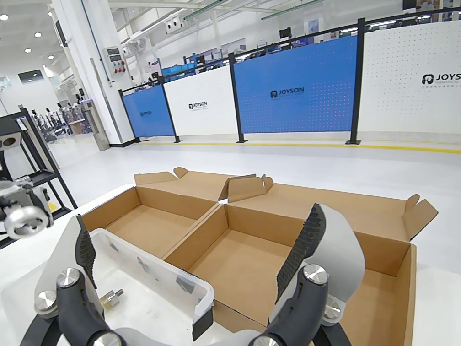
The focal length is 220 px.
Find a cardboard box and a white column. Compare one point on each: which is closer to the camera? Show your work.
Cardboard box: pixel (238, 248), depth ~ 45.6 cm
White column: pixel (85, 49), depth ~ 351.8 cm
Depths: 45.6 < 351.8
Closer to the camera: cardboard box
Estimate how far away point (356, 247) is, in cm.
7.9
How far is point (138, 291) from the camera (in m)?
0.41
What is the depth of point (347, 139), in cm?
256.4
